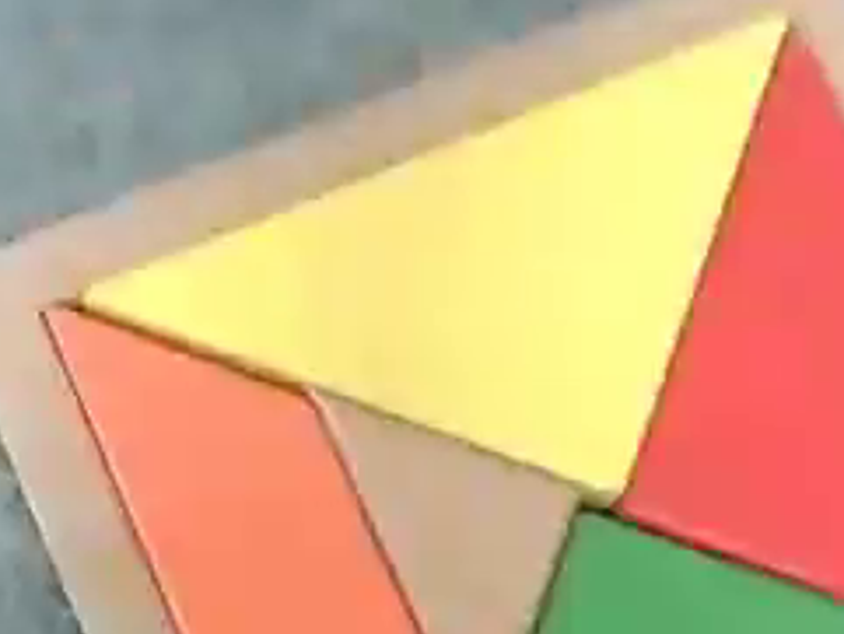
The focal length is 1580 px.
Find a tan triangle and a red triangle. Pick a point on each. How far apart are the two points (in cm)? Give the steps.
Tan triangle: at (467, 523), depth ~ 18.4 cm
Red triangle: at (842, 443), depth ~ 18.6 cm
Offset across the image ~ 4.5 cm
Depth offset = 18.6 - 18.4 = 0.2 cm
Straight-line distance = sqrt(offset across the image**2 + depth offset**2) = sqrt(4.5**2 + 0.2**2) = 4.5 cm
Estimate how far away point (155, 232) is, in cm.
19.5
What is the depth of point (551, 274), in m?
0.191
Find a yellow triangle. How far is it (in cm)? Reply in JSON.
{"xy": [492, 288], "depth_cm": 19.1}
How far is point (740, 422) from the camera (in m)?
0.186
